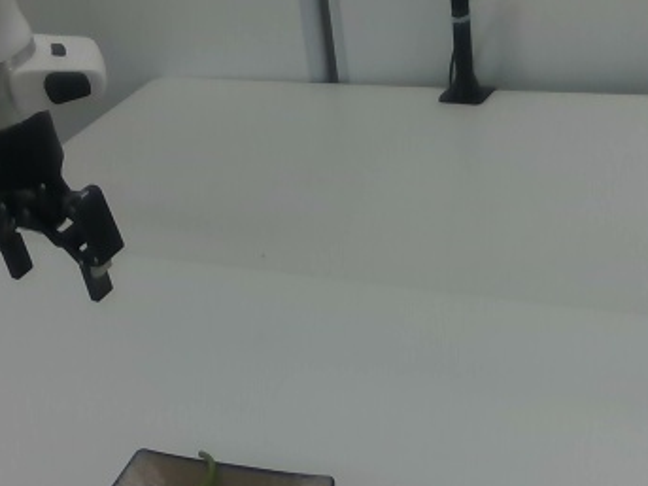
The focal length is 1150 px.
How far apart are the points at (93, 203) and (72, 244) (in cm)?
4.4
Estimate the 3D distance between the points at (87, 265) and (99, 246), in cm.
2.7
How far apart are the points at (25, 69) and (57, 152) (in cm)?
8.4
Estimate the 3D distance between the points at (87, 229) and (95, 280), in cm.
6.1
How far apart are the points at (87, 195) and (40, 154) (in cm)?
4.7
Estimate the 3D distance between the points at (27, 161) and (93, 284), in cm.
12.0
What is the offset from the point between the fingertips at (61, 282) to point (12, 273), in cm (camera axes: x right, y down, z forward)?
-4.5, -0.9, 1.1
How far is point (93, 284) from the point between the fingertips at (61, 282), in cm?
5.3
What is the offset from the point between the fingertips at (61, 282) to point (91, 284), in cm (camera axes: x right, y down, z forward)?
3.4, 0.3, -4.2
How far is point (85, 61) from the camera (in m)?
0.844
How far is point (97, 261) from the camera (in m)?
0.908
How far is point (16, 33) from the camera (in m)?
0.821
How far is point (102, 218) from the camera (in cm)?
89.8
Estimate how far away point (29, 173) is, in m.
0.872
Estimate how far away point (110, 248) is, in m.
0.910
